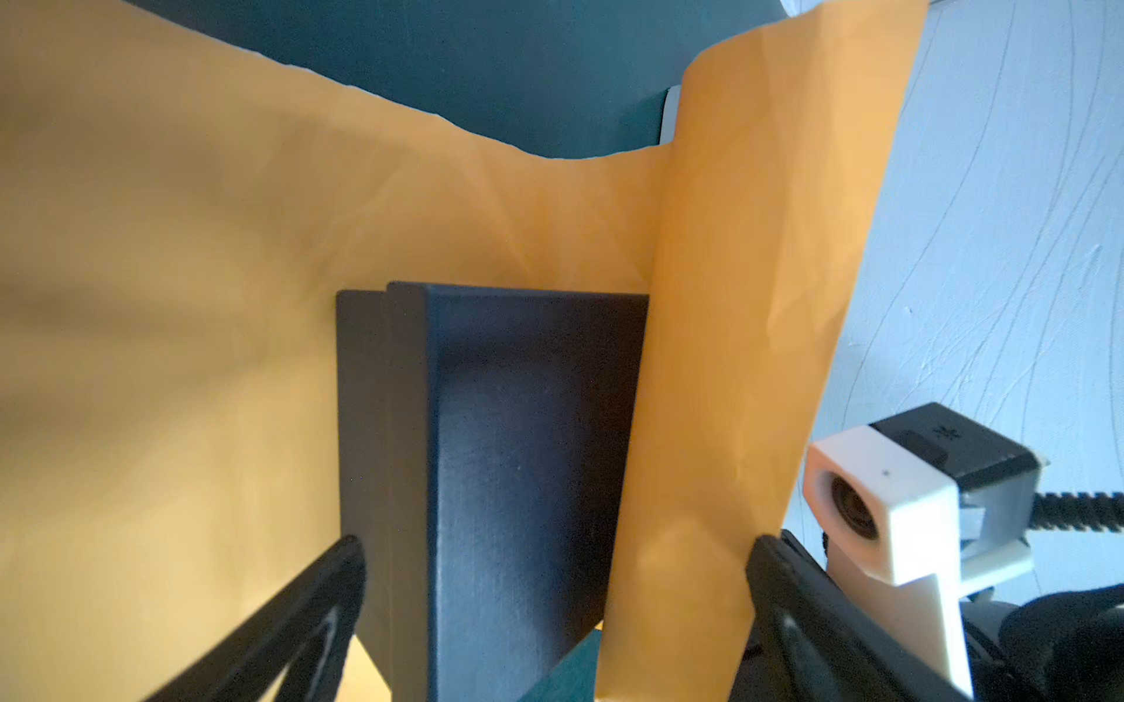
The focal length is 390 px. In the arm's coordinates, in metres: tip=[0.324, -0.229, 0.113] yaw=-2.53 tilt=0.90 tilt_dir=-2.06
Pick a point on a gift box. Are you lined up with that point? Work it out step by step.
Gift box: at (523, 461)
Spot straight below the gripper: (499, 529)
Gap right in the image ≈ 0.009 m
Gap up in the image ≈ 0.016 m
Image right, in the arm's axes = (cos(yaw), sin(yaw)) = (cos(-2.53), sin(-2.53)) = (-0.819, -0.574)
Image up, in the arm's axes = (-sin(yaw), cos(yaw)) = (0.574, -0.819)
Move = gap right × image right + gap up × image up = 0.009 × (-0.819, -0.574) + 0.016 × (0.574, -0.819) = (0.002, -0.018) m
Target = tip + move = (0.324, -0.229) + (0.002, -0.018) = (0.326, -0.247) m
Distance to move = √(0.002² + (-0.018)²) = 0.018 m
Lined up (within 0.02 m)? 0.018 < 0.02, so yes
